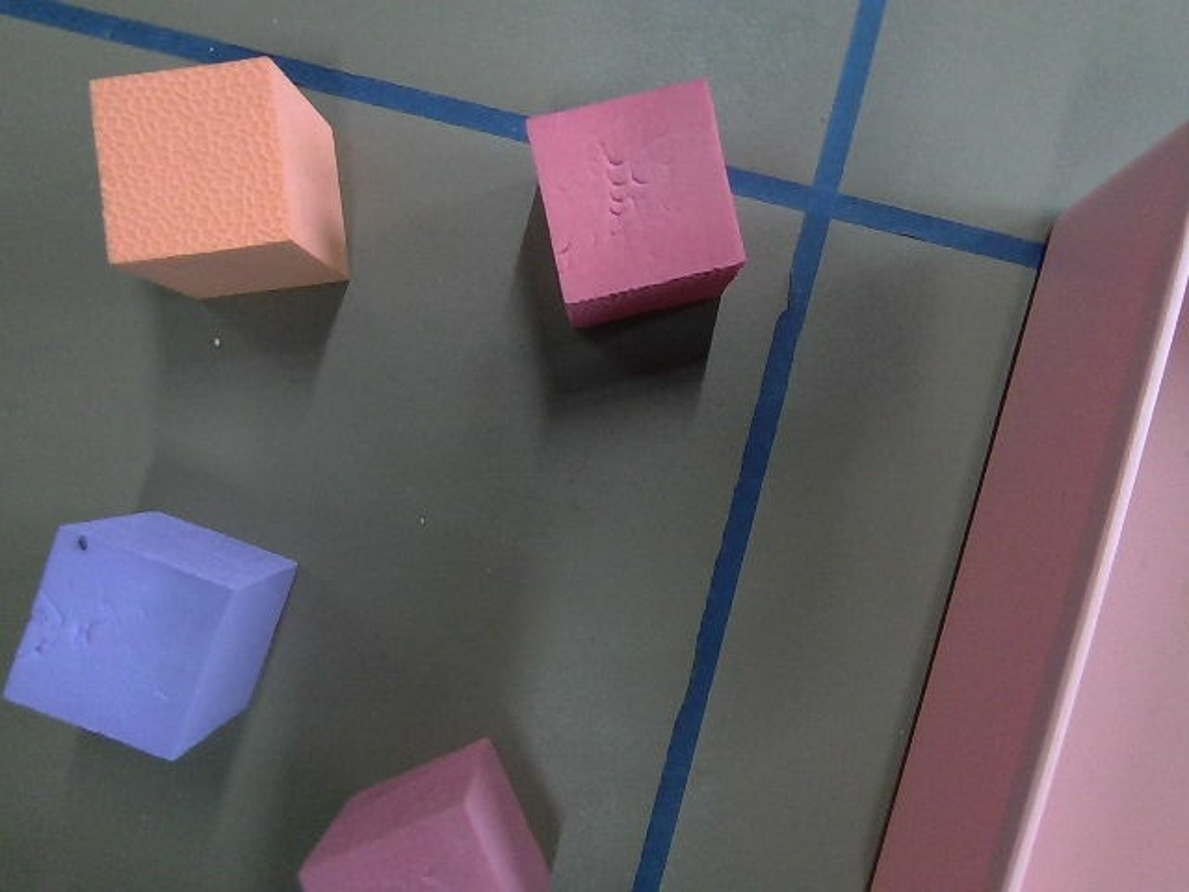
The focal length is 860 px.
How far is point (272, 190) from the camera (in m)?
0.28
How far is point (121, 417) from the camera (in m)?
0.34
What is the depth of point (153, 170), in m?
0.28
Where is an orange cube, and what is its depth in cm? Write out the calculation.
Position in the image: (216, 153)
Edge pixels: (102, 193), (334, 165)
Span in pixels = sqrt((334 - 102)^2 + (193 - 165)^2) = 234 px
Actual span: about 8.0 cm
Distance from the camera = focal length * actual span / span in pixels = 860 * 8.0 / 234 = 29.4 cm
